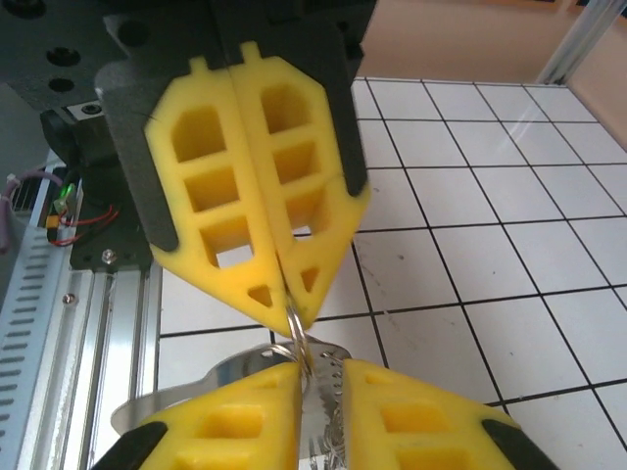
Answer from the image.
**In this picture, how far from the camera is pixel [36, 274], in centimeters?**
About 35.2 centimeters.

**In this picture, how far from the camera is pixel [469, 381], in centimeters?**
About 35.6 centimeters.

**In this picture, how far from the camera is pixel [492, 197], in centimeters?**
About 50.8 centimeters.

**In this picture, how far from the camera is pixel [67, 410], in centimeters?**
About 29.4 centimeters.

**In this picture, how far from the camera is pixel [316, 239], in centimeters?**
About 9.2 centimeters.

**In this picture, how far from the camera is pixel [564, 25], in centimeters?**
About 69.9 centimeters.

